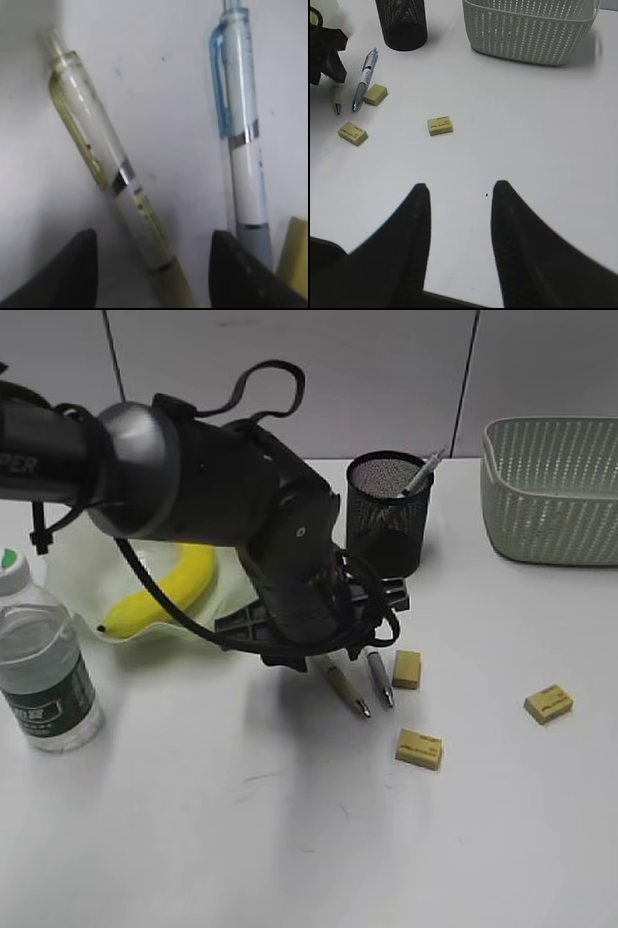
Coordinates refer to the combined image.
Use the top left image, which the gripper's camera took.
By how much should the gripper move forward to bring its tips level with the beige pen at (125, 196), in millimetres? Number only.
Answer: 24
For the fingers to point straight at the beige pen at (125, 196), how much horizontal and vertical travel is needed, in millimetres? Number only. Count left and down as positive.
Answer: [+11, -14]
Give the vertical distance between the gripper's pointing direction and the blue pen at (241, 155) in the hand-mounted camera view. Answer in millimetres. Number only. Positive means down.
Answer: -24
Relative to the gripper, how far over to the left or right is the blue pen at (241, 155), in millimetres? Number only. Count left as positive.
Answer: -37
